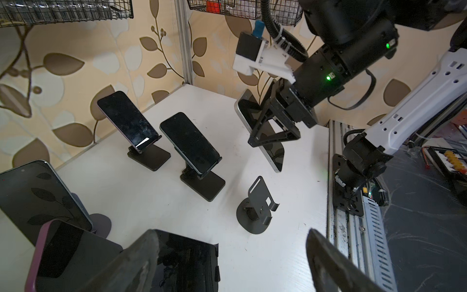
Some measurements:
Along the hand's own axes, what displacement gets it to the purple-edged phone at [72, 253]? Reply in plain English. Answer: In the end effector's own frame, reaching the purple-edged phone at [72, 253] takes a move of 188 mm to the left, 104 mm down and 58 mm forward.
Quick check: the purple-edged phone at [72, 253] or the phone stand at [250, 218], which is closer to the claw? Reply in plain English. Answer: Looking at the purple-edged phone at [72, 253] and the phone stand at [250, 218], the one closer to the robot's fingers is the purple-edged phone.
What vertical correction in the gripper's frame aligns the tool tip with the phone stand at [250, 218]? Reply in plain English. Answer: The up/down offset of the phone stand at [250, 218] from the tool axis, in the gripper frame, is 236 mm down.
